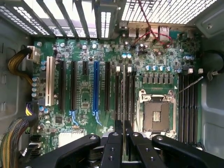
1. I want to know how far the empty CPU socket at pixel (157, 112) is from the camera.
265 mm
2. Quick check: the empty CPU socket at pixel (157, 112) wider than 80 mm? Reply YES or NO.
NO
